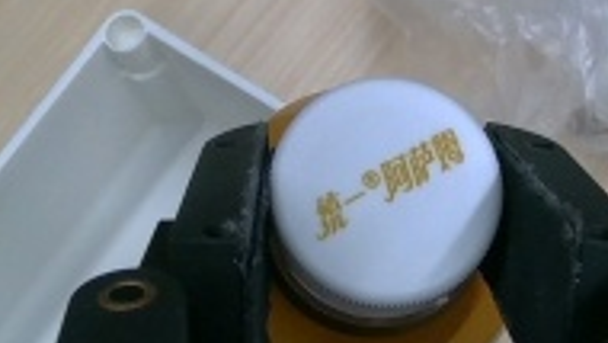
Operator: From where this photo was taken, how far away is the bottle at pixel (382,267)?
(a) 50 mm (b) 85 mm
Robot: b
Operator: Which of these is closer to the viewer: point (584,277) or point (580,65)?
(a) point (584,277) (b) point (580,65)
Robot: a
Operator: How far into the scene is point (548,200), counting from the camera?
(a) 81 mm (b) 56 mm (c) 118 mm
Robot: a
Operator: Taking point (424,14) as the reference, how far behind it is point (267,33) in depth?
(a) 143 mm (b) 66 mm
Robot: b
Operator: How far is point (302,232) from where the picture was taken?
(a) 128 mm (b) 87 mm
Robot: b
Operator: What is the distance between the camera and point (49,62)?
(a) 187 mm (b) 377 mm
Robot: b
